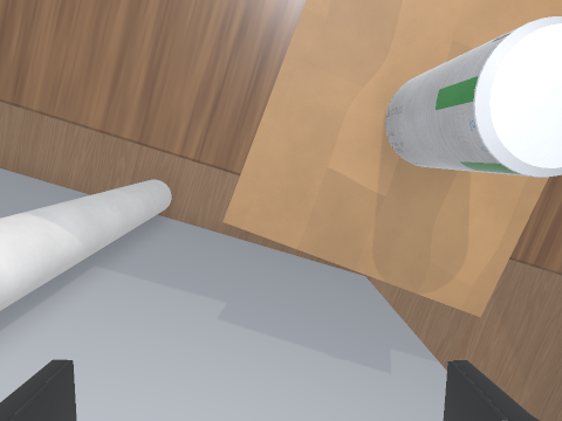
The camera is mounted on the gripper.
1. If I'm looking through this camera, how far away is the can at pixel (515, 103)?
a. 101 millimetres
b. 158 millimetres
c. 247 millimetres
b. 158 millimetres
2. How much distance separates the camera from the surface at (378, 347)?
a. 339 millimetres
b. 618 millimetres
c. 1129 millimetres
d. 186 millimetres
b. 618 millimetres
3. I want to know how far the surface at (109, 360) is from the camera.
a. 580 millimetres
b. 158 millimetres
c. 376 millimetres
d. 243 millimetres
c. 376 millimetres
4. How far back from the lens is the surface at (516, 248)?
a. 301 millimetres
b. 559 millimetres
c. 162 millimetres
a. 301 millimetres
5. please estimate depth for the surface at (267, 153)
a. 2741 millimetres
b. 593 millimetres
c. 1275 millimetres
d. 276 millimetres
d. 276 millimetres
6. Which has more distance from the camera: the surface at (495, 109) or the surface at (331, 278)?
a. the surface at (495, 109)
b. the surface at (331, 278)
b. the surface at (331, 278)
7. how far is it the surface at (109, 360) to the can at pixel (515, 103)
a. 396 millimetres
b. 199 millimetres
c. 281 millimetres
a. 396 millimetres
